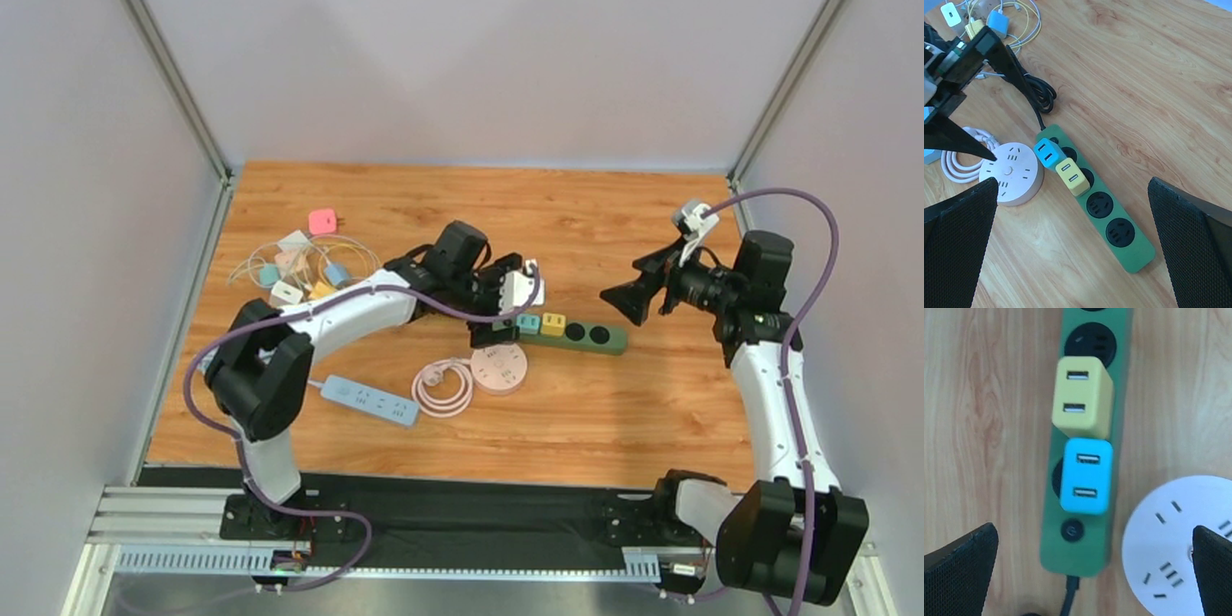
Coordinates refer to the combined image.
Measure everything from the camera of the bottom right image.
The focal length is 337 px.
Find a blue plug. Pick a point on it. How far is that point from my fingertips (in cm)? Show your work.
Where the fingertips would meet: at (1094, 539), depth ≈ 14.9 cm
Blue plug: at (1086, 476), depth ≈ 17.7 cm
Ahead = object depth − fingertip depth = 17.7 − 14.9 = 2.8 cm
Right of the fingertips ≈ -0.4 cm
Down from the fingertips ≈ -2.9 cm
Distance = √(ahead² + right² + down²) = √(2.8² + (-0.4)² + (-2.9)²) = 4.1 cm
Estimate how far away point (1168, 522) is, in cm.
21.5
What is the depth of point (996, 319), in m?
0.276
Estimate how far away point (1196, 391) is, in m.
0.240
